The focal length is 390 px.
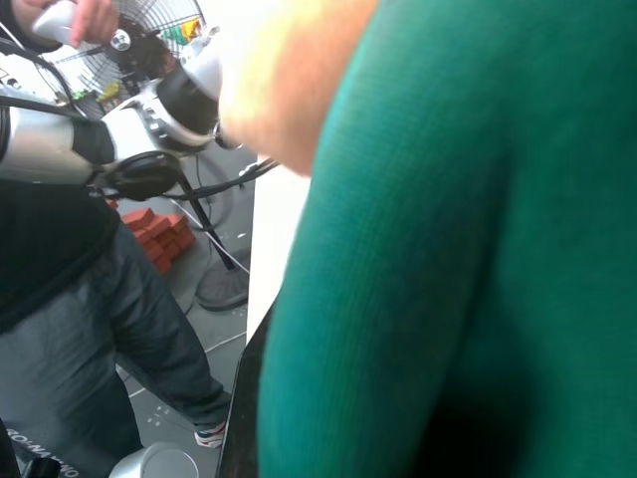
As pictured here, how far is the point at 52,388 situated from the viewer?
0.588 meters

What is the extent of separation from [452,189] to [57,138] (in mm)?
321

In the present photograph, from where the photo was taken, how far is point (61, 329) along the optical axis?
1.930 feet

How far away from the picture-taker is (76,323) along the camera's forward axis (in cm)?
60.7

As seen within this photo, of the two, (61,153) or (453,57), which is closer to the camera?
(453,57)

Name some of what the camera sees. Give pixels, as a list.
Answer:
- fan (150,41)

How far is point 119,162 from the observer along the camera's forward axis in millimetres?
309

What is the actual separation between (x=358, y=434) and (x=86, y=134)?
32.2 cm

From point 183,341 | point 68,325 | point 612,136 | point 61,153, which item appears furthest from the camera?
point 183,341

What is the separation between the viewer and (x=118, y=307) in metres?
0.706

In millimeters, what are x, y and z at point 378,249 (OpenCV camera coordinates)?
(8, 1, 51)

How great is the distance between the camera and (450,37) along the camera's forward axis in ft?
0.178

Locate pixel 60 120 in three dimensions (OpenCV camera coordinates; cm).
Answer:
(-18.8, -8.8, 28.8)

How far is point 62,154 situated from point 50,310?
39.1cm

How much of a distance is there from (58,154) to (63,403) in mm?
489

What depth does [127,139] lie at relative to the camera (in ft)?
1.016

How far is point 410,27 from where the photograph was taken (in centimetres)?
5.6

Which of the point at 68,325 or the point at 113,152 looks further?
the point at 68,325
